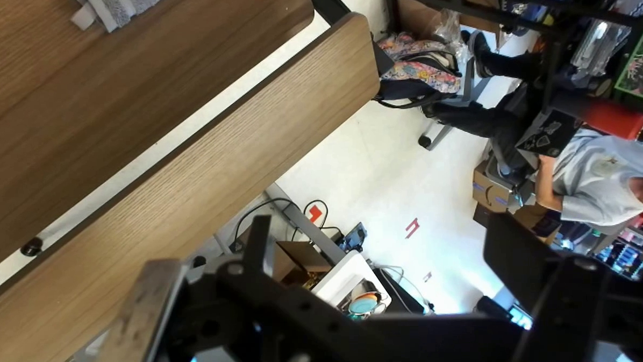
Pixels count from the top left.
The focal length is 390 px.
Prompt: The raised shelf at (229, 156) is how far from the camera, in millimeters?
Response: 492 millimeters, roughly.

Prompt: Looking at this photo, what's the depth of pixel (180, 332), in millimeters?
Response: The camera is 107 millimeters from pixel (180, 332).

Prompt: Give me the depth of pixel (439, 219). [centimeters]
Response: It's roughly 300.0 centimeters from the lens.

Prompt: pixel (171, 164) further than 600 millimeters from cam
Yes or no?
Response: No.

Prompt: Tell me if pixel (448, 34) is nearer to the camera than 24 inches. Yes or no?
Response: No.

